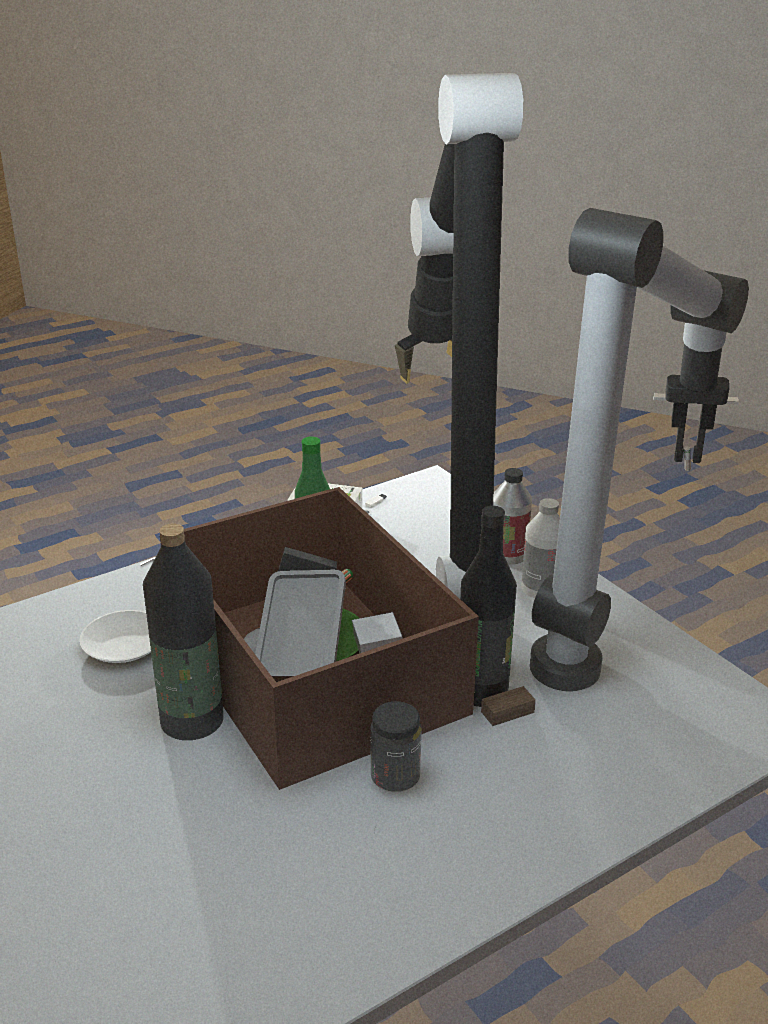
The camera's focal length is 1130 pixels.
Comparing how far the surface at (x=504, y=985) and the surface at (x=646, y=332) are from the camera, the farther is the surface at (x=646, y=332).
From the camera's viewpoint, the closer of the bottle seen at (x=514, y=514) and the tray seen at (x=300, y=621) is the tray.
Relative to the camera, the surface at (x=433, y=699) sits at a depth of 1.53 m.
The 3D distance between the tray seen at (x=300, y=621) and the bottle seen at (x=514, y=514) comes to 0.46 m.
Straight-line distance, the surface at (x=167, y=725) to the surface at (x=275, y=642): 0.18 m.
The scene depth at the surface at (x=484, y=423) is 1.56 m.
Relative to the camera, the surface at (x=373, y=768) sits at a depth of 1.46 m.
